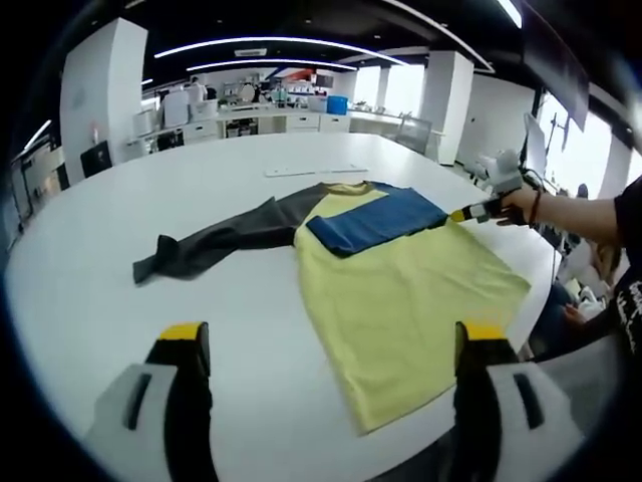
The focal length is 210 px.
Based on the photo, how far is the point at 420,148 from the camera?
250.4 centimetres

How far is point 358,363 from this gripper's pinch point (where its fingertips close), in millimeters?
87

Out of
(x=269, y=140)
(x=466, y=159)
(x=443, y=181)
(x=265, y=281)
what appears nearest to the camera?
(x=265, y=281)

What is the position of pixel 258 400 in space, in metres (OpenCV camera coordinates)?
(-0.061, 0.139, 0.133)

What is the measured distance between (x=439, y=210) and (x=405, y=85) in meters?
5.618

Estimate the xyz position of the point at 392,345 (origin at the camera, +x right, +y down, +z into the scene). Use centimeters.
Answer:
(6.3, 10.9, 18.7)

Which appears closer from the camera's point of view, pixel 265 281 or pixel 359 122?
pixel 265 281

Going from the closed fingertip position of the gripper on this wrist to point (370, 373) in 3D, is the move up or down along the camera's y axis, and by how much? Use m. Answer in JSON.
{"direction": "down", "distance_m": 0.074}

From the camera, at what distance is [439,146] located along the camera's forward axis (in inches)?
136.87

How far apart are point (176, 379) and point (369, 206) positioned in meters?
0.395

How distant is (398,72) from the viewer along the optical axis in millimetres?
4196

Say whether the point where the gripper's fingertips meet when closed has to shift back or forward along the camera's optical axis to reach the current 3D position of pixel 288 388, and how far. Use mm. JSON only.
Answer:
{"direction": "forward", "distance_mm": 23}

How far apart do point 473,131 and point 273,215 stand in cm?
508.2

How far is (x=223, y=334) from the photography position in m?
0.180

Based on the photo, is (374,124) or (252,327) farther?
(374,124)

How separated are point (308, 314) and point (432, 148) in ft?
13.207

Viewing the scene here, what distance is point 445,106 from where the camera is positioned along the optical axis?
3049 millimetres

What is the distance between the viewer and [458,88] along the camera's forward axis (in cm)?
278.1

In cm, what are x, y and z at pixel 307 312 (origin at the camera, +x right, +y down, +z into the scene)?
(-2.4, 8.1, 21.7)

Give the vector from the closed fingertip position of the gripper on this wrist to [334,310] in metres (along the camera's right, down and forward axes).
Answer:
(0.008, 0.029, 0.095)

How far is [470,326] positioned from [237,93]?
250.33 inches

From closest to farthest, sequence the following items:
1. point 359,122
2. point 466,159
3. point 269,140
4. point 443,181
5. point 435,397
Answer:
point 435,397
point 443,181
point 269,140
point 359,122
point 466,159

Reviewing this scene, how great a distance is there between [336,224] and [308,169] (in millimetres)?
292

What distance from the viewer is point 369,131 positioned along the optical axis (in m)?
2.854

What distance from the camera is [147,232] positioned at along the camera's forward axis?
29.8cm

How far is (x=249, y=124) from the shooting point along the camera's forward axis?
406.8cm

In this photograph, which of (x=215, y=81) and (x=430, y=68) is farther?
(x=215, y=81)
